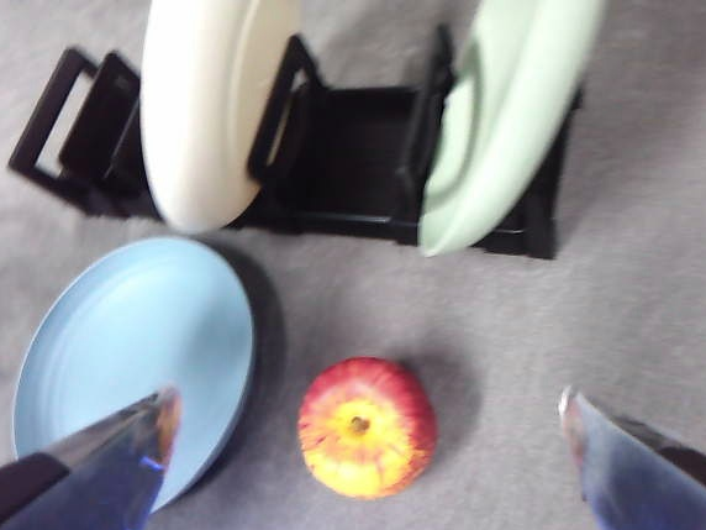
- fingertip aim correction toward the apple @ (367, 426): 0.1 inches to the left, 3.3 inches down
- TCP advance needed to reach the apple @ (367, 426): 4.4 inches
